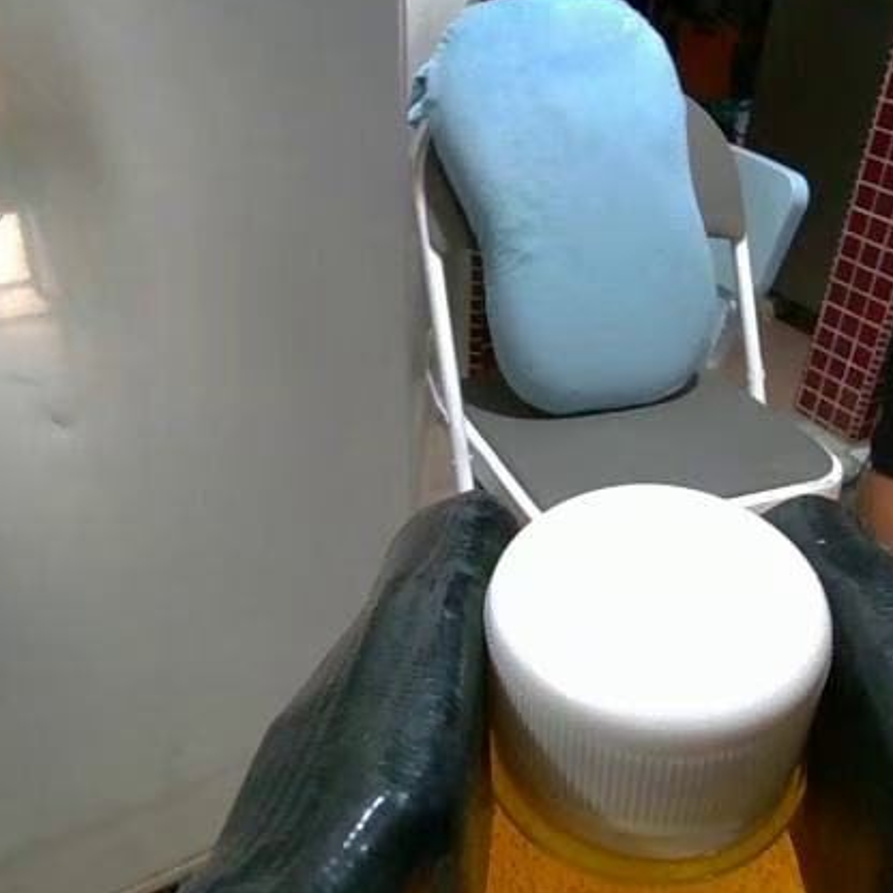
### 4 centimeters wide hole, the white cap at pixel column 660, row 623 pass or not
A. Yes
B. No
A

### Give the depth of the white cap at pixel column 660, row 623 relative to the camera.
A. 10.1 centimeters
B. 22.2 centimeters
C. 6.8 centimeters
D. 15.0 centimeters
C

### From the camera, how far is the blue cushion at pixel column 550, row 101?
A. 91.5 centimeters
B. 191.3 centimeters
A

